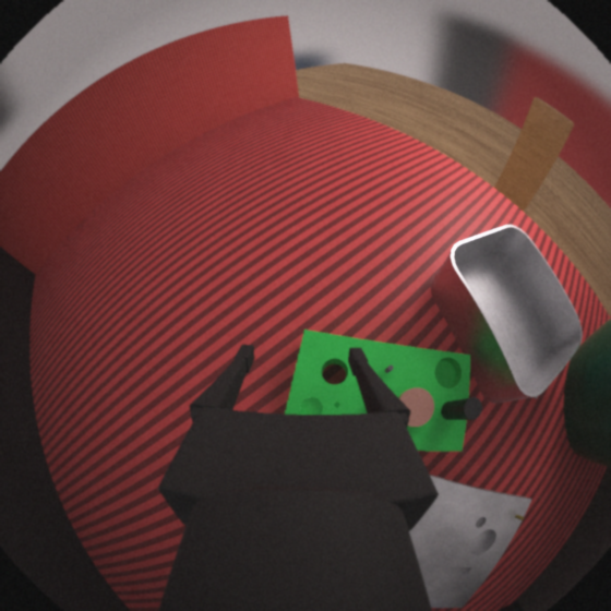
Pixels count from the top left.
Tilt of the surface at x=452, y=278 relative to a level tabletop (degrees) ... 90 degrees
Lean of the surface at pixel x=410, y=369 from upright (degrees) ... 90 degrees
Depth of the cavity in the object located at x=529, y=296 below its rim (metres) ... 0.07 m
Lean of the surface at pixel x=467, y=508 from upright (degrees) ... 90 degrees
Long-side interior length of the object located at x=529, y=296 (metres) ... 0.19 m
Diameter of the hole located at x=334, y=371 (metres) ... 0.03 m
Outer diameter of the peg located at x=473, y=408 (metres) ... 0.02 m
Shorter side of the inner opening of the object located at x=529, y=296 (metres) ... 0.17 m
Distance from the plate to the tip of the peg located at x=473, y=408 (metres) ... 0.05 m
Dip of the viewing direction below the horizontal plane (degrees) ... 65 degrees
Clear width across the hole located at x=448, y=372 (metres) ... 0.03 m
